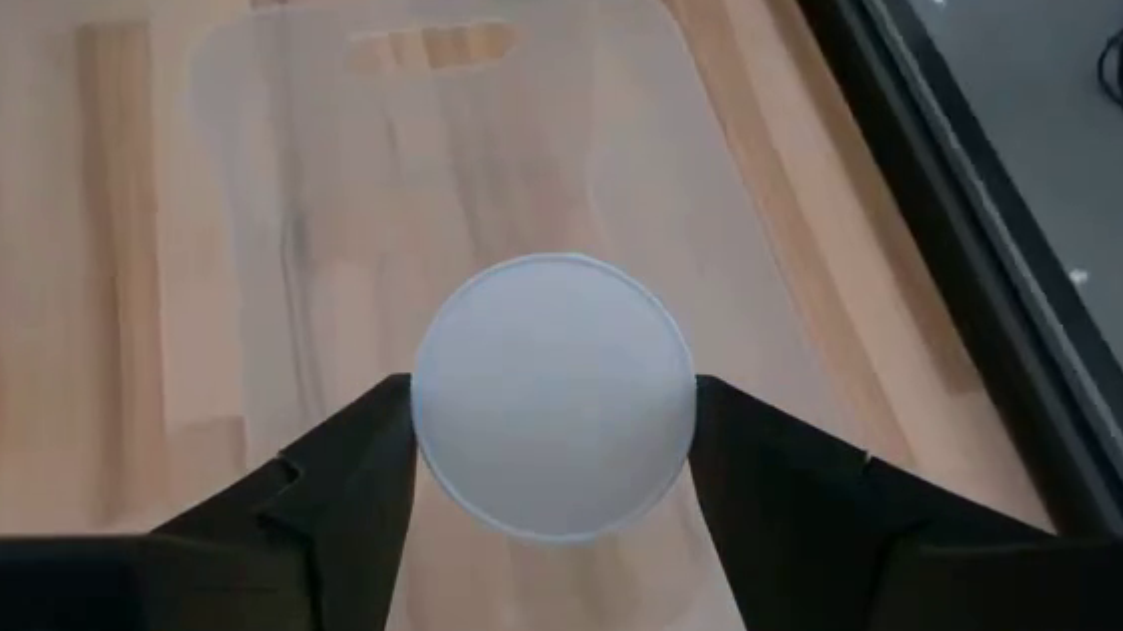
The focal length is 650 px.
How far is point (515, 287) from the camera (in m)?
0.10
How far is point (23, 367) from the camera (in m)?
0.22
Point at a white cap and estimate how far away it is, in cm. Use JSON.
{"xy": [553, 371], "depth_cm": 10.2}
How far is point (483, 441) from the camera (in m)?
0.10
